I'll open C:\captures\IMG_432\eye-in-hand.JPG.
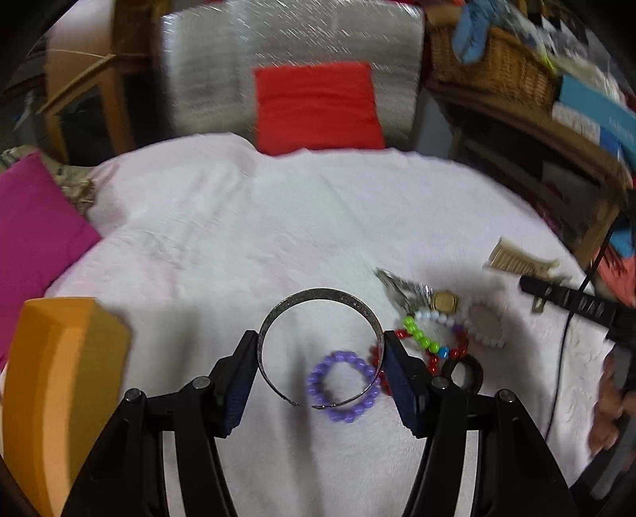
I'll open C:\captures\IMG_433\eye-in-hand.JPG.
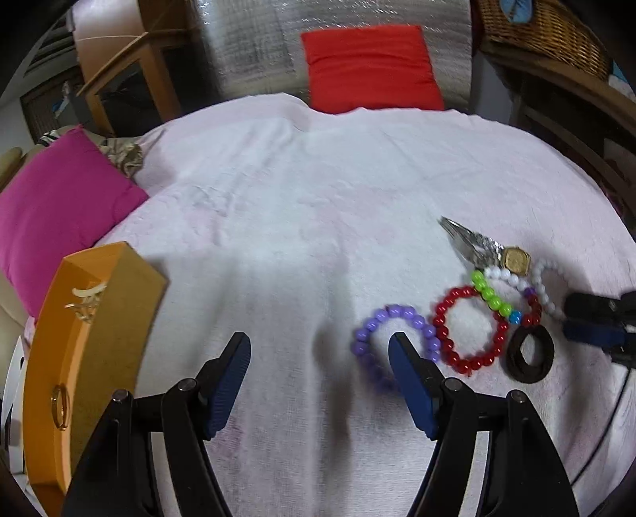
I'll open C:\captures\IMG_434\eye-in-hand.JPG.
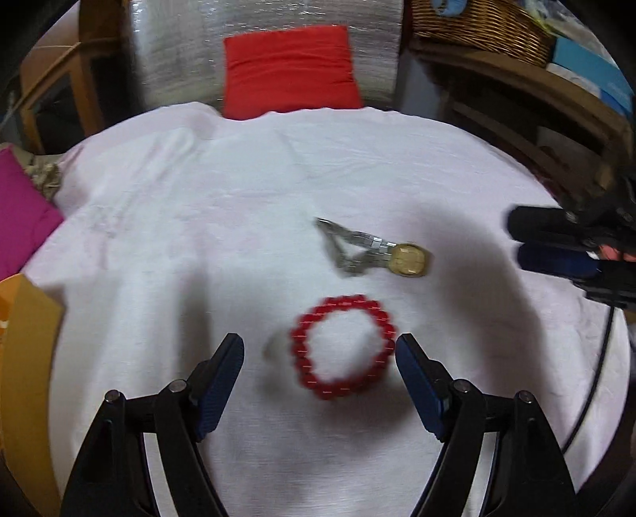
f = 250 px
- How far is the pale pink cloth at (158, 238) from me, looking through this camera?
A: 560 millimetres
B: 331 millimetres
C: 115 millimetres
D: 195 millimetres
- D
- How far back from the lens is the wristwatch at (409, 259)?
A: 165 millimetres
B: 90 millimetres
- A
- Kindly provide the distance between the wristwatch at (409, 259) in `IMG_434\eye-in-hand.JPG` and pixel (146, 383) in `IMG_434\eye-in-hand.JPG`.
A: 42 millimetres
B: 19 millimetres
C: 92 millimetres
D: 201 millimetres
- D
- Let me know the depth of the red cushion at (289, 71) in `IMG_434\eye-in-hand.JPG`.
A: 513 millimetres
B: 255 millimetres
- A
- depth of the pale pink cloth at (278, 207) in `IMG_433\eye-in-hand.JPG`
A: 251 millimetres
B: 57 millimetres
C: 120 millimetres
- A
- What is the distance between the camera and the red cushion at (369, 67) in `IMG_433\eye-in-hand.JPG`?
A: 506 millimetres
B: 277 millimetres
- A
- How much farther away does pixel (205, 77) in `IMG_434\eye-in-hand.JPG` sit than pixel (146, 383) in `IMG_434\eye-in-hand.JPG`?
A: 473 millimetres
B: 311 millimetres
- A
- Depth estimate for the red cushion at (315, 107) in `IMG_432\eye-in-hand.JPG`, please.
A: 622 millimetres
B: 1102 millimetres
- A
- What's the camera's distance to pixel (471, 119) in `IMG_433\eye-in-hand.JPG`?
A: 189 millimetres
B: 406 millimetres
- B
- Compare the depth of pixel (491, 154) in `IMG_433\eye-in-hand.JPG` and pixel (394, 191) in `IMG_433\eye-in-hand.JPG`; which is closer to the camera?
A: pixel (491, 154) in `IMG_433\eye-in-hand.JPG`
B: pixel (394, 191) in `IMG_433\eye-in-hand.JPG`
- B
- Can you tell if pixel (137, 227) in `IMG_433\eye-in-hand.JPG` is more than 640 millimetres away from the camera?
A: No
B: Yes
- A
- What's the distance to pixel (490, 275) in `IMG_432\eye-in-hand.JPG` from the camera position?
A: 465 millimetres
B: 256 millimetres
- B
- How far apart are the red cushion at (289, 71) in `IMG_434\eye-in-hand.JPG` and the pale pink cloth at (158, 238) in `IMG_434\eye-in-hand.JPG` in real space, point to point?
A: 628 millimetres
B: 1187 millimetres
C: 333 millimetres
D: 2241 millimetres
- A
